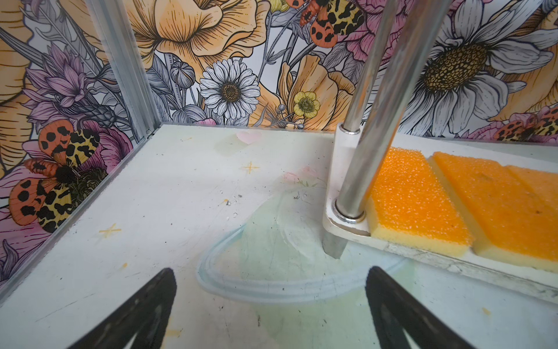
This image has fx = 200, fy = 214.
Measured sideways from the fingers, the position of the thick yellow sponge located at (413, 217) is 117 millimetres right.
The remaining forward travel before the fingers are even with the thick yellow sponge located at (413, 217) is 62 millimetres.
